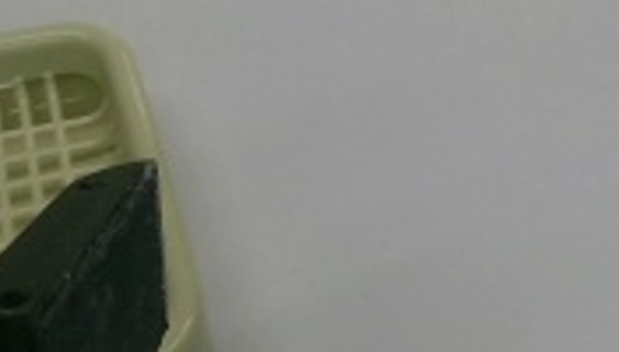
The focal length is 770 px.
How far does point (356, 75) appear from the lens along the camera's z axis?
0.886 feet

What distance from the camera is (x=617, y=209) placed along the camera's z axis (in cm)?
23.8

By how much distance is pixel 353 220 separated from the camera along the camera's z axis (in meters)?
0.230

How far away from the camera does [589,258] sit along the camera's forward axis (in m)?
0.226

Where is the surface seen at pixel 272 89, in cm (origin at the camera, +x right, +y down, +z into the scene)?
(-1.2, -3.0, 26.4)

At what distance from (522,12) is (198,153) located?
0.143 metres

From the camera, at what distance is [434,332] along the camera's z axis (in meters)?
0.208

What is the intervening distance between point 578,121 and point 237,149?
4.64 inches

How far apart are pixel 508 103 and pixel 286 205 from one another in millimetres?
90

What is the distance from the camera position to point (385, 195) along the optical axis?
0.779 ft

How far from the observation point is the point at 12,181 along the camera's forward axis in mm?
214

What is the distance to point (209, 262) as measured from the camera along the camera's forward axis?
21.9 centimetres

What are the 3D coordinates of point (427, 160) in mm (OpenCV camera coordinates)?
(38, -5, 247)

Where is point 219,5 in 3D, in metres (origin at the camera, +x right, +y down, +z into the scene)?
(-0.034, -0.065, 0.292)

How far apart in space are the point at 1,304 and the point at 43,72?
17.6 cm

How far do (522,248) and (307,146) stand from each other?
0.075 m

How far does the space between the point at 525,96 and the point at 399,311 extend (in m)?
0.101

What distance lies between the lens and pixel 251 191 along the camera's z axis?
23.6 centimetres
